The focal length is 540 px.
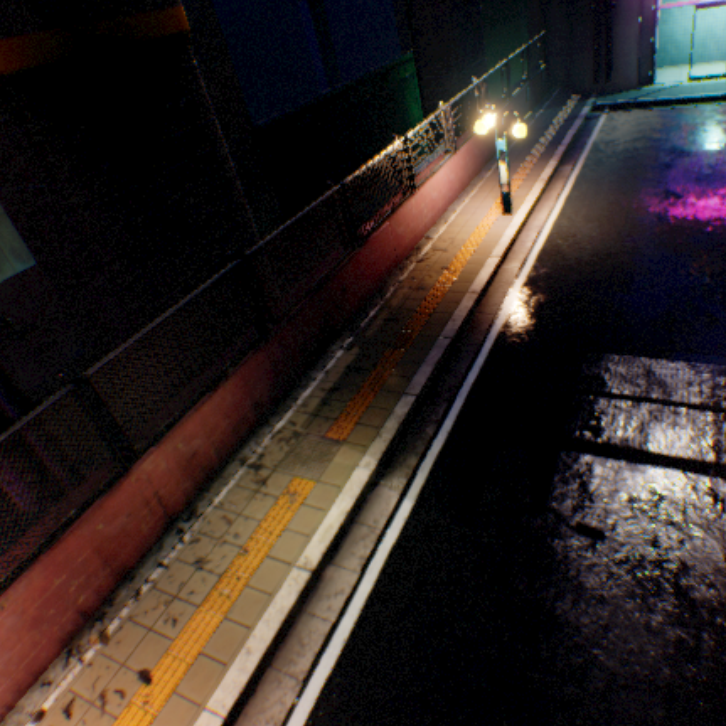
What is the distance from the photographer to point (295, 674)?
527 cm

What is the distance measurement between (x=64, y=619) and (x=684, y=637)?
5.77m

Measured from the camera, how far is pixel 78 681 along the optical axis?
5.58 m

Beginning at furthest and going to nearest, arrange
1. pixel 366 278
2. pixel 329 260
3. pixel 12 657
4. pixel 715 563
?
pixel 366 278, pixel 329 260, pixel 12 657, pixel 715 563

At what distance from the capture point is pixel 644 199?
11.3m

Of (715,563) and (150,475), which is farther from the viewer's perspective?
(150,475)

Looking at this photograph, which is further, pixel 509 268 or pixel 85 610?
pixel 509 268

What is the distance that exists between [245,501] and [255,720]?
2338 mm

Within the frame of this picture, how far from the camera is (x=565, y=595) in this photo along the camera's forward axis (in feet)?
16.9

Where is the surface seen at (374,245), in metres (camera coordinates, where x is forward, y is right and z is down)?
(9.91, 0.26, -2.23)

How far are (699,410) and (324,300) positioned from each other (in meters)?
5.59

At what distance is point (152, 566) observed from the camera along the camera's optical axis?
21.0ft

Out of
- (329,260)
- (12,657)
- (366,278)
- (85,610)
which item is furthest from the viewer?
(366,278)

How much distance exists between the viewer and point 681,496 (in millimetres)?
5590

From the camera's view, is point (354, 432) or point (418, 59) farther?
point (418, 59)

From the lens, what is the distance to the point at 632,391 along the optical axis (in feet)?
22.7

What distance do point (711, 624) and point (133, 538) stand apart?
18.9ft

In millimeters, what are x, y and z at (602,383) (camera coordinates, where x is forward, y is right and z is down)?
(7179, 3315, 260)

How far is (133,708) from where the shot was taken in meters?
5.23

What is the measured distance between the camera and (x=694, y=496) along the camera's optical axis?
555 cm

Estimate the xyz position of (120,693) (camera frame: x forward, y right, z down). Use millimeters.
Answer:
(5378, -2148, 2946)

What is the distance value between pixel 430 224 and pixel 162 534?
27.1 ft

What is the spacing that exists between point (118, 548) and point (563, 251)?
8778 millimetres
